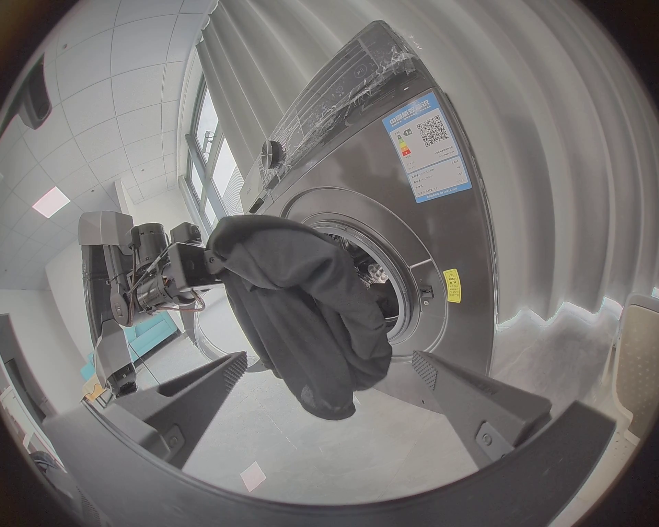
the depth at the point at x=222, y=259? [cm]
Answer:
about 13.7 cm
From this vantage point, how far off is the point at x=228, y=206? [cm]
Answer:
about 233.1 cm
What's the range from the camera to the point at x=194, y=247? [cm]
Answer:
about 17.2 cm
